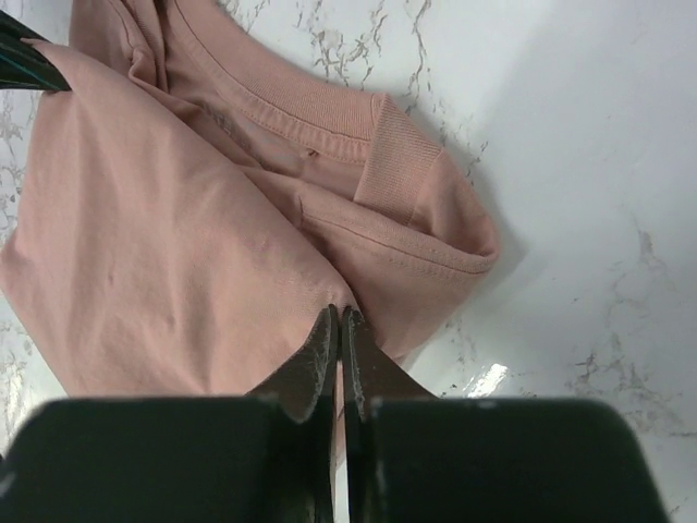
the pink t-shirt at <163, 240> or pixel <645, 289> farther away	the pink t-shirt at <163, 240>
pixel <227, 62> or pixel <542, 264> farther away	pixel <227, 62>
pixel <576, 349> or pixel <60, 242> farther away	pixel <60, 242>
lens-to-pixel <632, 89> distance	5 inches
